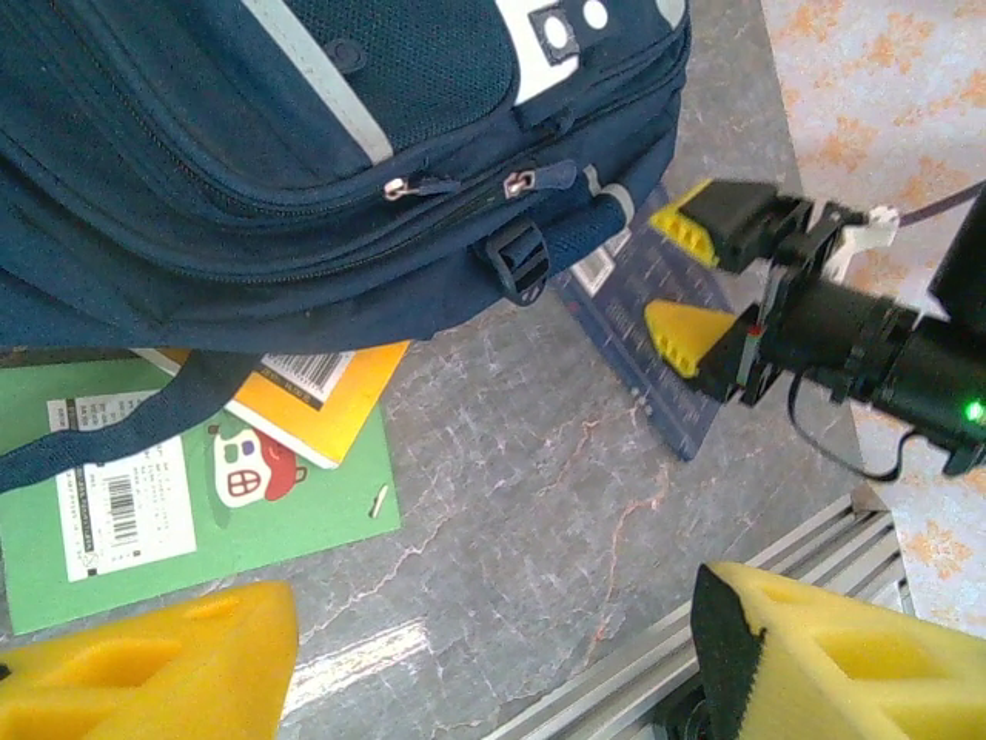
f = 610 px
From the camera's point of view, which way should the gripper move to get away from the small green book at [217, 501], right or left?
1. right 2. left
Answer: 1.
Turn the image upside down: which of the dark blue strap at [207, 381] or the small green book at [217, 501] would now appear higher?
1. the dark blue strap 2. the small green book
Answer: 2.
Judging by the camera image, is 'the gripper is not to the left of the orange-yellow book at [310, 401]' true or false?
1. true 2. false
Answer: 1.
